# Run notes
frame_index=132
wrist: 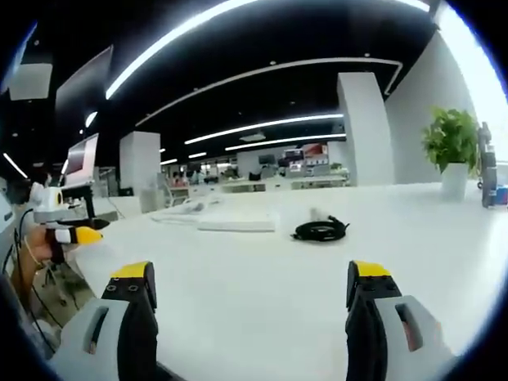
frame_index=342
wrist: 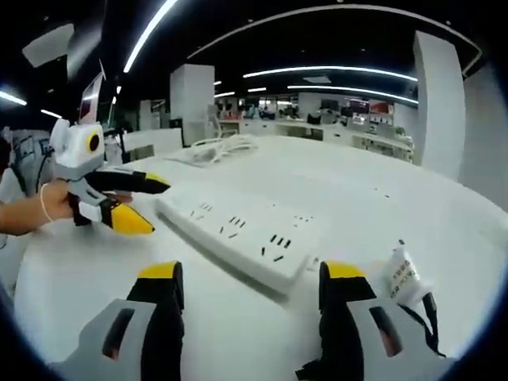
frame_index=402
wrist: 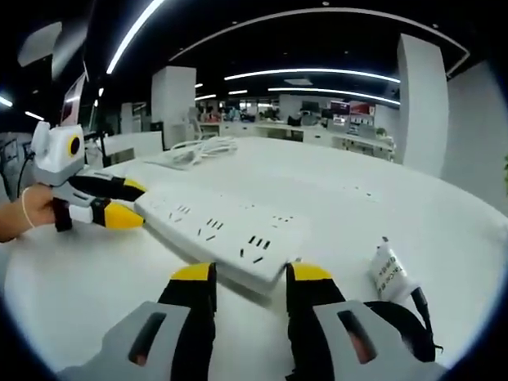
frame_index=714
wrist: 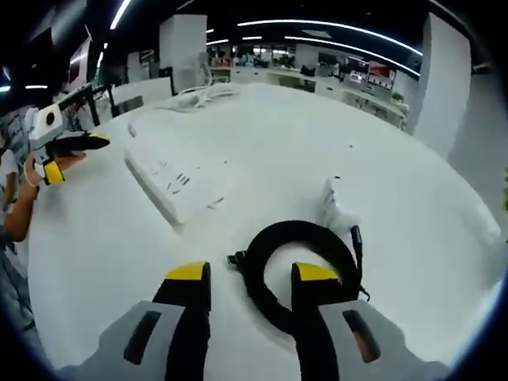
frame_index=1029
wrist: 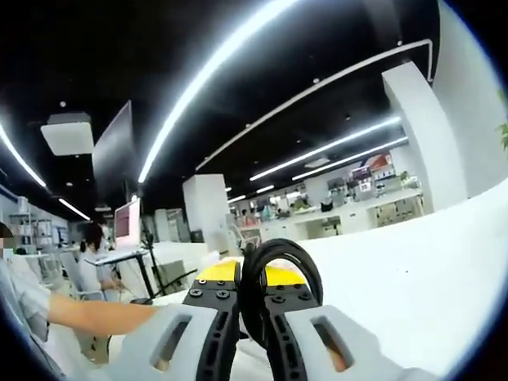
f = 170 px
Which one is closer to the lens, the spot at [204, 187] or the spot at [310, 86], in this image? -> I'd say the spot at [310, 86].
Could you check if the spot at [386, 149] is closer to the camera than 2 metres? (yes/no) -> no
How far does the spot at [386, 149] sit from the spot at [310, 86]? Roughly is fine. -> That's roughly 3.0 metres.
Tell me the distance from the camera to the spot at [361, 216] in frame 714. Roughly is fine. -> Depth: 0.2 metres.
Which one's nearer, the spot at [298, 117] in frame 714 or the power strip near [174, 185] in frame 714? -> Pretty sure it's the power strip near [174, 185] in frame 714.
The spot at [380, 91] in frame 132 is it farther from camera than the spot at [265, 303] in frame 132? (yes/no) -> yes
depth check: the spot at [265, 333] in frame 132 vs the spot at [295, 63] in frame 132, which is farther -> The spot at [295, 63] in frame 132 is the farther one.
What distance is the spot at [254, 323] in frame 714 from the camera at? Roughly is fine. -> 0.1 metres from the camera.
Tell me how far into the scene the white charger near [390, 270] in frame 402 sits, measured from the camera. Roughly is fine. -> The depth is 0.1 metres.
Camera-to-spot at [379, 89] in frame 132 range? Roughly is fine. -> The depth is 2.3 metres.
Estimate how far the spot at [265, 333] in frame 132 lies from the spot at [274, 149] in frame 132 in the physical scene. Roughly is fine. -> Looks like 5.0 metres.
